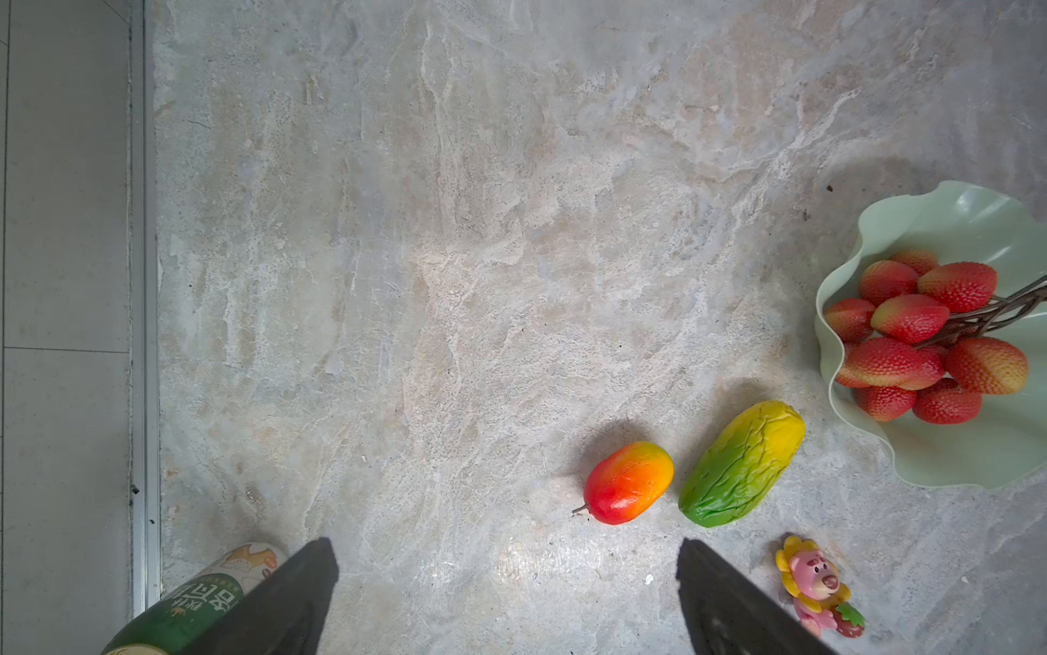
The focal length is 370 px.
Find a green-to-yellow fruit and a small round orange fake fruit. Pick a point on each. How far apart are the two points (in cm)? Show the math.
Green-to-yellow fruit: pixel (739, 467), depth ≈ 30.0 cm
Small round orange fake fruit: pixel (630, 478), depth ≈ 29.8 cm
Offset across the image ≈ 9.0 cm
Depth offset = 30.0 - 29.8 = 0.2 cm
Distance = sqrt(offset across the image^2 + depth offset^2) = sqrt(9.0^2 + 0.2^2) = 9.0 cm
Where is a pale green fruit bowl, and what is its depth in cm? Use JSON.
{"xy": [921, 224], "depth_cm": 33.0}
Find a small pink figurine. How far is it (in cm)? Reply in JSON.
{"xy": [816, 588], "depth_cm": 31.3}
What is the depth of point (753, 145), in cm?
34.9
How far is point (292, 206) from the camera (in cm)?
31.3
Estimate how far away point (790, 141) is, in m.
0.352
